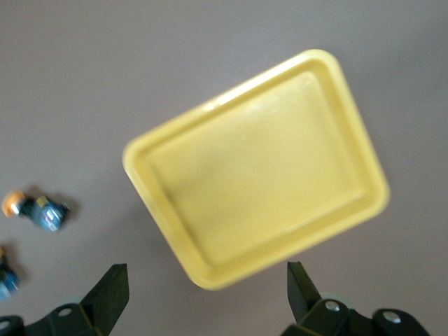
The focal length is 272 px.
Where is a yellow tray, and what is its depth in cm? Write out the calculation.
Position in the image: (259, 168)
Edge pixels: (157, 224), (363, 122)
Apparent size = sqrt((363 - 157)**2 + (224 - 122)**2) = 230 px
Actual size ~ 33.6 cm
Depth = focal length * actual size / apparent size = 272 * 33.6 / 230 = 39.7 cm
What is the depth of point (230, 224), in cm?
43.9
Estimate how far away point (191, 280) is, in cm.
45.8
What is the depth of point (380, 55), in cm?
38.6
